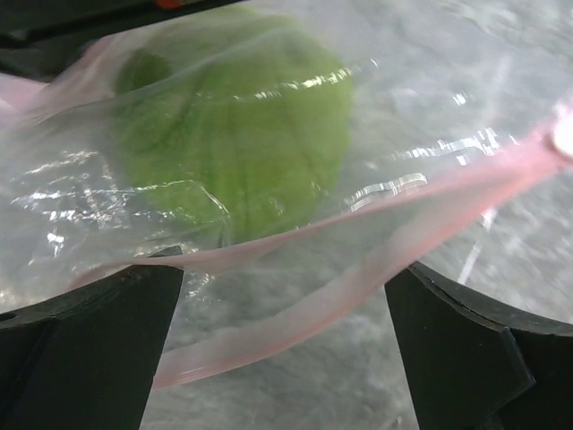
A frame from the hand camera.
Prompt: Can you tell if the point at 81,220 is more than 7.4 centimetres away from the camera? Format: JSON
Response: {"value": true}

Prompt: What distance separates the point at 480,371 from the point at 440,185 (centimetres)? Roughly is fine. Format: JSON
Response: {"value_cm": 17}

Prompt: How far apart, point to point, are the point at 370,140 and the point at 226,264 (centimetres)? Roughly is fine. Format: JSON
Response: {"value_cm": 12}

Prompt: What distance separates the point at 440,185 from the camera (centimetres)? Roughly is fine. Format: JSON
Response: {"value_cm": 23}

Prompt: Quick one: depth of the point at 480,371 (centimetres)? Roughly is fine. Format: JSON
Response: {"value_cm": 7}

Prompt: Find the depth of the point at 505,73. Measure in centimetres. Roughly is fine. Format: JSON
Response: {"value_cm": 26}

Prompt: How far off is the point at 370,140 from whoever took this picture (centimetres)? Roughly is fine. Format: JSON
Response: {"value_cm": 22}

